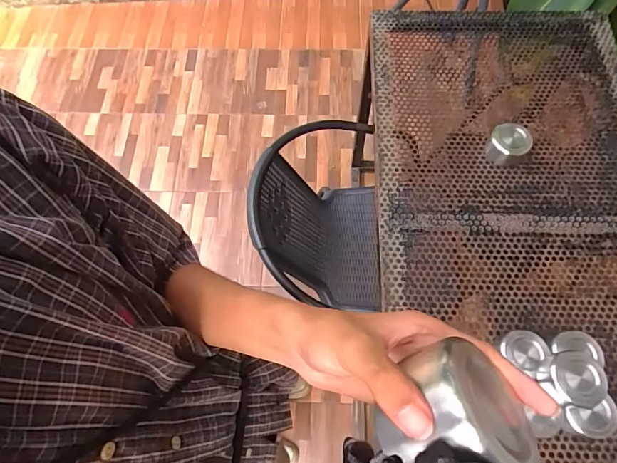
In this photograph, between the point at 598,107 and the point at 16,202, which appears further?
the point at 598,107

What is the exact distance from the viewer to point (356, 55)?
210.2cm

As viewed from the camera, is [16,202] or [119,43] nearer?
[16,202]

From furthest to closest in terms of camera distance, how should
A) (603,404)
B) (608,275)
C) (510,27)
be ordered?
1. (510,27)
2. (608,275)
3. (603,404)

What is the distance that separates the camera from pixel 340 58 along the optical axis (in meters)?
2.119

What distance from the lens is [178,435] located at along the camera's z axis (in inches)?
13.87

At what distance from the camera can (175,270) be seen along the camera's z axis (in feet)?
1.331

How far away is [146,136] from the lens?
1972mm

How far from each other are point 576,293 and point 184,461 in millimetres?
760

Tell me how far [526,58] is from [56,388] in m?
1.183

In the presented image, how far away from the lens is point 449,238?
826 mm

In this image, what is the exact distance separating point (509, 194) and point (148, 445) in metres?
0.813

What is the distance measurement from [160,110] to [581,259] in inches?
75.04

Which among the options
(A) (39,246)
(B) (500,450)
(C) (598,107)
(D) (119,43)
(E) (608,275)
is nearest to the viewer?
(B) (500,450)

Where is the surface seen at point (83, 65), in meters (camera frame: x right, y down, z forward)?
(-1.285, -0.944, 2.342)

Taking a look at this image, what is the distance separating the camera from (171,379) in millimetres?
327

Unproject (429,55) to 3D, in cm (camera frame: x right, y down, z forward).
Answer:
(30.4, -44.1, 102.8)

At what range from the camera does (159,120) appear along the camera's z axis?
6.673 ft

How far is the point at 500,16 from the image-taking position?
1.059 meters

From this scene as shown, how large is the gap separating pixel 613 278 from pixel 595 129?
0.348m

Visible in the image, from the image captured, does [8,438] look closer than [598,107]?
Yes

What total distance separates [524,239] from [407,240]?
0.758 ft

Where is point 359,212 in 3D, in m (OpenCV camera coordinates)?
(0.161, -0.060, 1.303)
